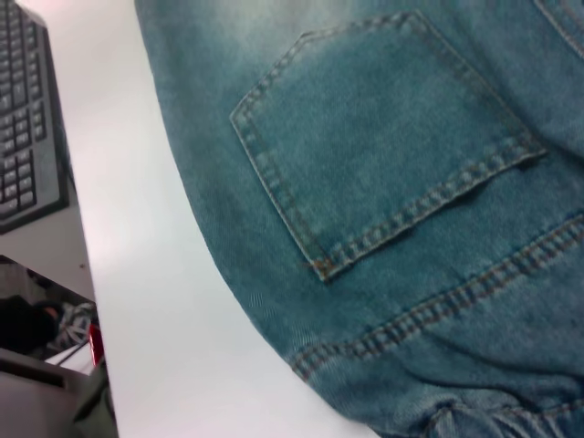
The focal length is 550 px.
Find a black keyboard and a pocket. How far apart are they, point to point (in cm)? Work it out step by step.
Black keyboard: at (33, 182), depth ≈ 65.5 cm
Pocket: at (371, 125), depth ≈ 28.3 cm
Difference in the image plane ≈ 34.8 cm
Depth difference = 65.5 - 28.3 = 37.2 cm
Straight-line distance = sqrt(difference in the image plane^2 + depth difference^2) = sqrt(34.8^2 + 37.2^2) = 50.9 cm
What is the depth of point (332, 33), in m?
0.322
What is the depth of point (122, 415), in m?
0.263
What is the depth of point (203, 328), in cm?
26.8
